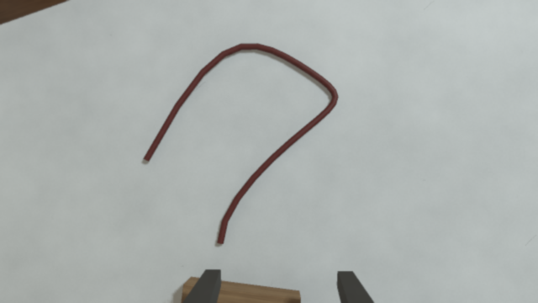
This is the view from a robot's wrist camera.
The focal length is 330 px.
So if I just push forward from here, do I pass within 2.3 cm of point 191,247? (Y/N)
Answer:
N
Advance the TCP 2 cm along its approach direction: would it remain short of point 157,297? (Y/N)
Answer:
Y
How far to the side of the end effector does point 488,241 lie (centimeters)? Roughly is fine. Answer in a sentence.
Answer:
Compared with the fingertips, point 488,241 sits off to the side by 13 cm to the right.
